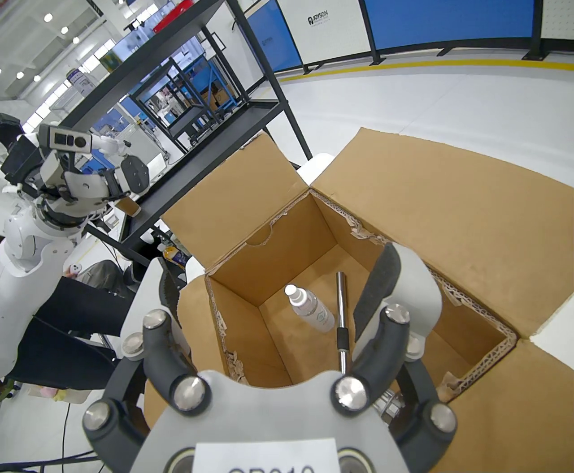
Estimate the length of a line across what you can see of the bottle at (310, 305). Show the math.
Real span ~ 3.6 cm
Endpoints: (300, 316), (318, 298)
Span in the image = sqrt((318 - 300)**2 + (316 - 298)**2) = 25 px
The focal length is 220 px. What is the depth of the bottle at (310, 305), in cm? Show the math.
Depth = focal length * real span / span in the image = 220 * 3.6 / 25 = 31.7 cm
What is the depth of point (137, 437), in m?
0.059
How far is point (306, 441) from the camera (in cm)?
5.0
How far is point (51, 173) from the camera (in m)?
0.243
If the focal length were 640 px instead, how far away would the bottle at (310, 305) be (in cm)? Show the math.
Depth = focal length * real span / span in the image = 640 * 3.6 / 25 = 92.2 cm
